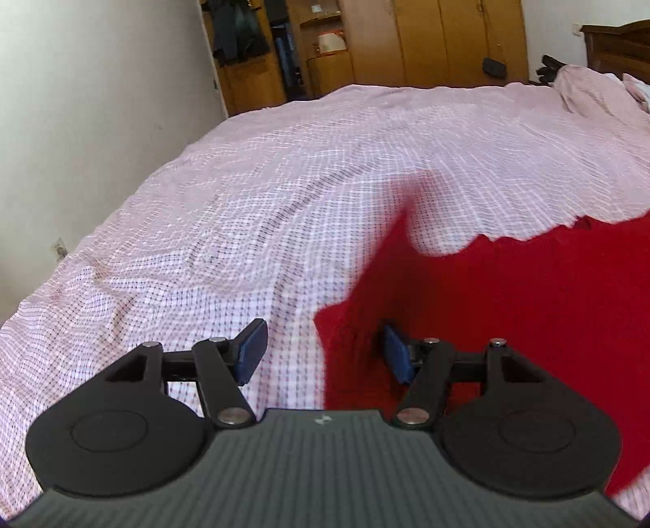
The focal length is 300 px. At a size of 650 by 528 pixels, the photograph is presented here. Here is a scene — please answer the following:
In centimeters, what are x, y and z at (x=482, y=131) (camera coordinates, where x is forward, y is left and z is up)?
(52.8, -31.9, 25.9)

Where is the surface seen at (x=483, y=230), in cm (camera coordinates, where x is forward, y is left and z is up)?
(28.1, -15.9, 2.8)

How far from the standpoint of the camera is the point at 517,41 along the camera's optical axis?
1.759 meters

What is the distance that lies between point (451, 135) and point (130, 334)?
603 millimetres

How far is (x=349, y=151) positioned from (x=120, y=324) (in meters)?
0.445

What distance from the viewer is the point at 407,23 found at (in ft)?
6.064

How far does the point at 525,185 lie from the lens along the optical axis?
0.335 metres

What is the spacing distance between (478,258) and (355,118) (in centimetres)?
59.3

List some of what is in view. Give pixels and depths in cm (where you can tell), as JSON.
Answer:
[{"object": "white wall", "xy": [81, 122]}, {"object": "pink checked bedspread", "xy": [264, 195], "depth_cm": 41.6}, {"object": "red knitted garment", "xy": [508, 309], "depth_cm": 19.5}]

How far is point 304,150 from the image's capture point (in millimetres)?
564

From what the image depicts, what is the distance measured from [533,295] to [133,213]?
2.075 feet

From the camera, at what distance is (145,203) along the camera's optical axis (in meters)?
0.532

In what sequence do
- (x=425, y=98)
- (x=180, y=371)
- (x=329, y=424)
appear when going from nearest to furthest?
(x=329, y=424) → (x=180, y=371) → (x=425, y=98)

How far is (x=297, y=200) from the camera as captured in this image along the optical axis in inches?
14.64

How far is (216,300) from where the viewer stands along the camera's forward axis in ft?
0.846

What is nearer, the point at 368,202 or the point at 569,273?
the point at 569,273

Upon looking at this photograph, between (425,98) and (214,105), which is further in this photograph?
(214,105)

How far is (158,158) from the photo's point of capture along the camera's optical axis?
6.178 ft
